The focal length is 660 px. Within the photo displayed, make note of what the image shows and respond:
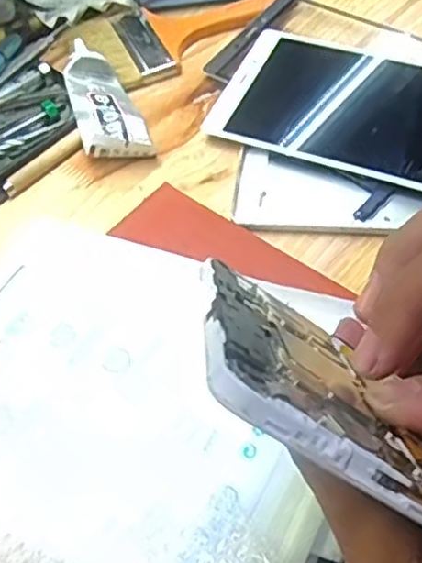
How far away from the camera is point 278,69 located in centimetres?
48.7

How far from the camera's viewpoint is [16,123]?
0.475 metres

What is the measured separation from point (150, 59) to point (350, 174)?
0.189 metres

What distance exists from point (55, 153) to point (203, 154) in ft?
0.336

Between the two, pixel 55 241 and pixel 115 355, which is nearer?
pixel 115 355

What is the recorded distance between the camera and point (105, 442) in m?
0.327

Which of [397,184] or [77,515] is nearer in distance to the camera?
[77,515]

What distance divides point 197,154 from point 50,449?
0.228m

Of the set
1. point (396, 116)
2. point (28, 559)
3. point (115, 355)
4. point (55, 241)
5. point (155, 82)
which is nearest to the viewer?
point (28, 559)

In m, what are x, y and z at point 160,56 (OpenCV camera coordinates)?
(-0.039, -0.174, 0.510)

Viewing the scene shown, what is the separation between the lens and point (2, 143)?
0.461m

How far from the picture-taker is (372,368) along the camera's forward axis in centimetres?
18.3

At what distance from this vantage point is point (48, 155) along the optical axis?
0.461 meters

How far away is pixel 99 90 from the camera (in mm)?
480

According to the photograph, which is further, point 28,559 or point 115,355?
point 115,355

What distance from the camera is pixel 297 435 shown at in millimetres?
128

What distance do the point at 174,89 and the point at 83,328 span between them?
0.756ft

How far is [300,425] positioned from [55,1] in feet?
1.699

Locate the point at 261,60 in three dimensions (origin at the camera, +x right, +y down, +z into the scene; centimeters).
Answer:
(3.8, -16.6, 49.3)

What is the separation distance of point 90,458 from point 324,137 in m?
0.257

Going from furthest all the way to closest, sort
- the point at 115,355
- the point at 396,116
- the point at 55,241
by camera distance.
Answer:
1. the point at 396,116
2. the point at 55,241
3. the point at 115,355

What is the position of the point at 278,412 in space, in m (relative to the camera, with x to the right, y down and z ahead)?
(0.013, 0.025, 0.128)

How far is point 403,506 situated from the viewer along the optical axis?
0.434 feet
